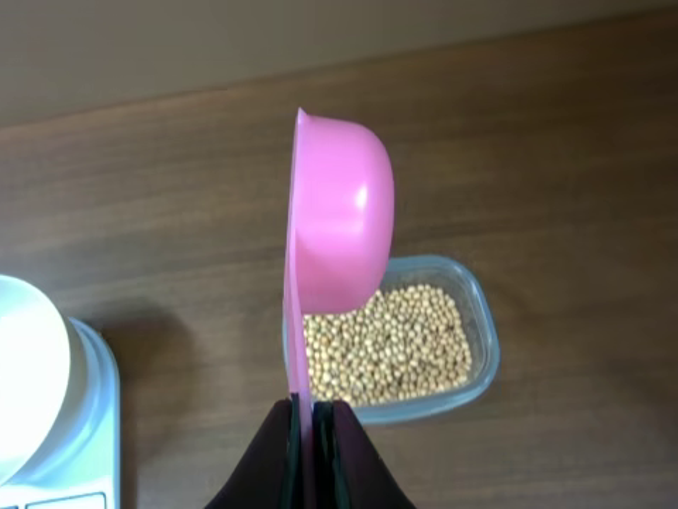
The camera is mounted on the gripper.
The pink scoop seen at (x=339, y=212) vs the tan-yellow beans seen at (x=389, y=347): is the first one nearer the camera?
a. No b. Yes
b
quick check: the surface at (x=458, y=106) or the surface at (x=206, y=308) closer to cam?
a. the surface at (x=458, y=106) b. the surface at (x=206, y=308)
b
Which sits in front relative to the camera, the surface at (x=202, y=256) or the surface at (x=47, y=463)?
a. the surface at (x=47, y=463) b. the surface at (x=202, y=256)
a
The surface at (x=456, y=57) is how far from the camera?
a. 10 inches b. 22 inches
b
What depth does the camera see the surface at (x=232, y=79) at?
a. 92 inches b. 44 inches c. 22 inches d. 10 inches
c
Tell me the distance between the camera and the surface at (x=198, y=81).
a. 21 inches b. 12 inches
a
